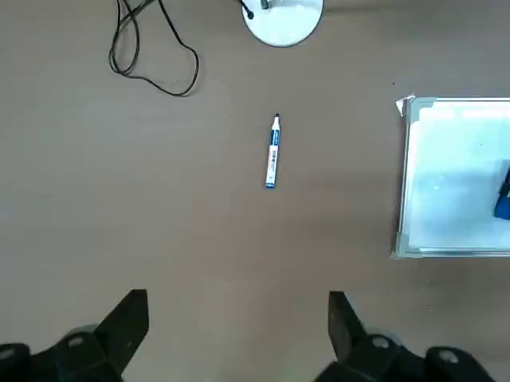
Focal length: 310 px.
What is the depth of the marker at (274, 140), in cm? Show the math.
Actual size: about 13.7 cm
Endpoints: (269, 188), (277, 113)
Apparent size = sqrt((277 - 269)^2 + (188 - 113)^2) = 75 px
Distance from the camera = focal length * actual size / apparent size = 310 * 13.7 / 75 = 56.6 cm
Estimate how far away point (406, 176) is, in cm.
56.8
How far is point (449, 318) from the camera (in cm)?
61.6
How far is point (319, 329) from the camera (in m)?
0.626
